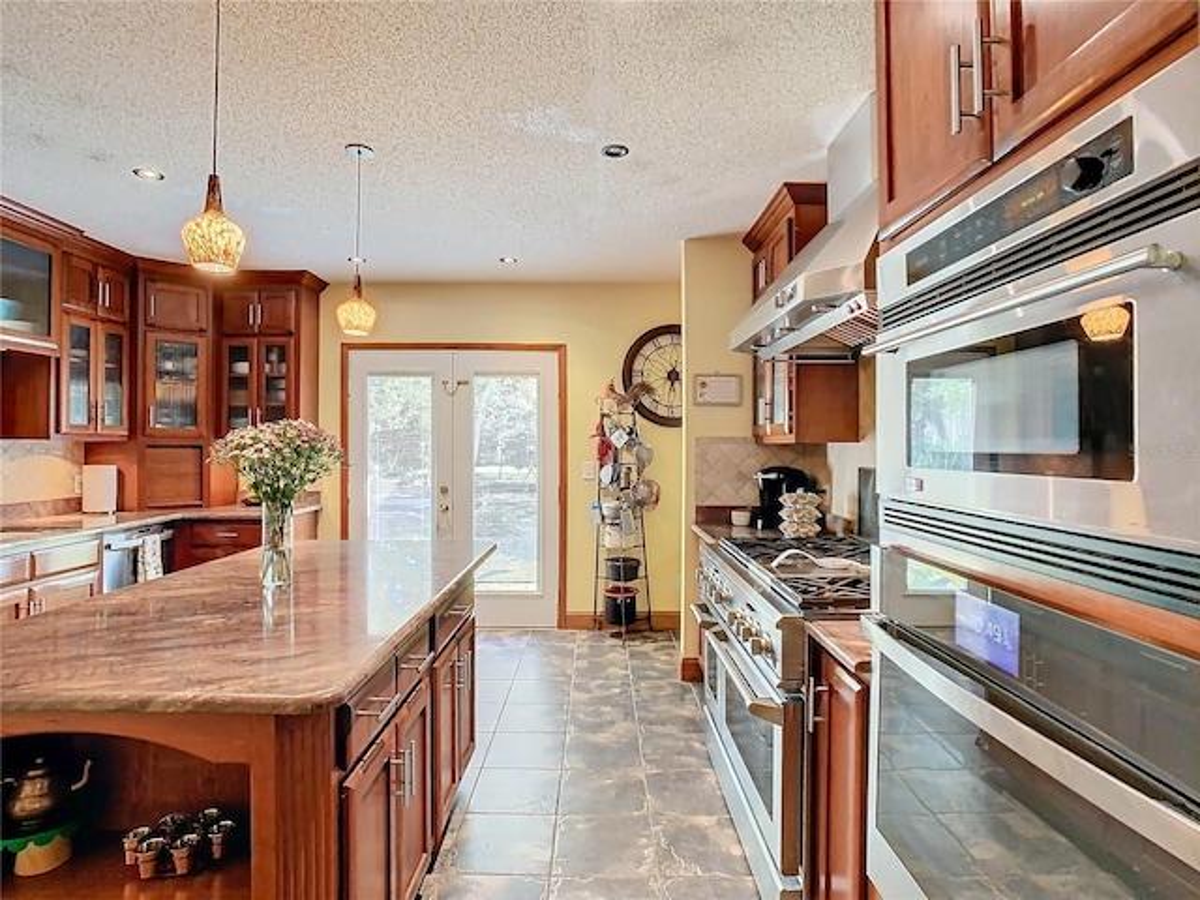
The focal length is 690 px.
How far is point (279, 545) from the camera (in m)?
2.113
